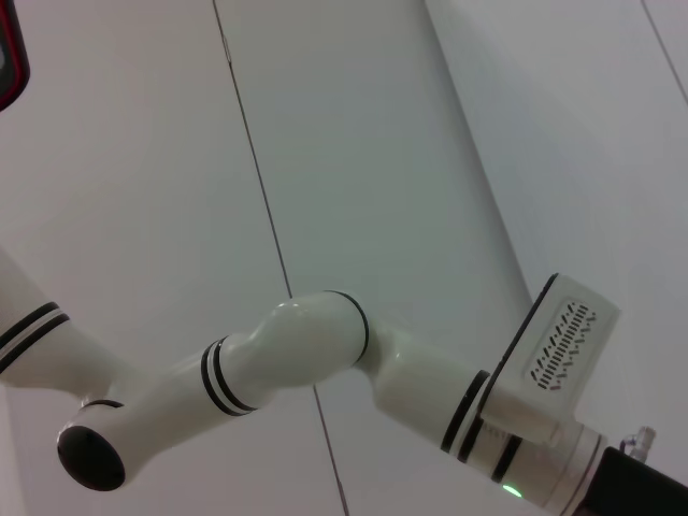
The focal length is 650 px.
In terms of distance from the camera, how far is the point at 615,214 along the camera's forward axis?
859 mm

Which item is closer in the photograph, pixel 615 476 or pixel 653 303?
pixel 615 476

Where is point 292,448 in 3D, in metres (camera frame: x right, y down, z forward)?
(-0.084, 0.272, 0.940)

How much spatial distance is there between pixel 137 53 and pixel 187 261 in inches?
14.42

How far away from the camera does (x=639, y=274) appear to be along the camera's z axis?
0.837 meters

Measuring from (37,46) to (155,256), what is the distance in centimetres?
40.0

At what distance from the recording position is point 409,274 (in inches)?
41.46

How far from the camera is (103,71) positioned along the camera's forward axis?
105.8 cm

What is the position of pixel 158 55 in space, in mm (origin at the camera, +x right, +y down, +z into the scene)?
(-318, -337, 1083)

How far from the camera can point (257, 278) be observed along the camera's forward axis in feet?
3.304

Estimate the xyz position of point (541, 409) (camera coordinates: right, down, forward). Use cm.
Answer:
(12.0, 9.4, 41.3)

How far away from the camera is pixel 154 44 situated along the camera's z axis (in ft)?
3.566

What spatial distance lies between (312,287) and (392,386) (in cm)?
55.6

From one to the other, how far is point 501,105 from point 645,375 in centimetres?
46.1

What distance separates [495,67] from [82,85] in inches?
25.86

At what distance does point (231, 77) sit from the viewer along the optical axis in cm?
109.5

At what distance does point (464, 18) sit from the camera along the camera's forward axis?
3.603 feet

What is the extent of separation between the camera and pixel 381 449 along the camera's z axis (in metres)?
0.964

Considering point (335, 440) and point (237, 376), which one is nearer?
point (237, 376)

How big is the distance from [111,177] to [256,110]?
25.6 centimetres

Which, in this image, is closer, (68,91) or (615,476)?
(615,476)
